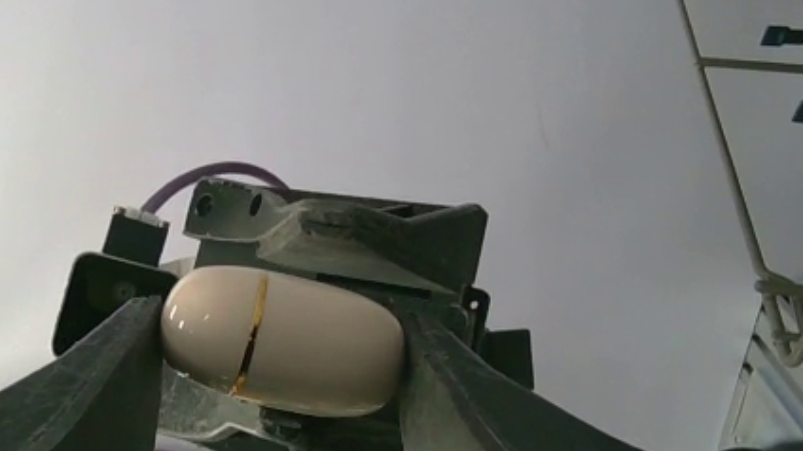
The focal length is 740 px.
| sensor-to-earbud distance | 12.6 centimetres |
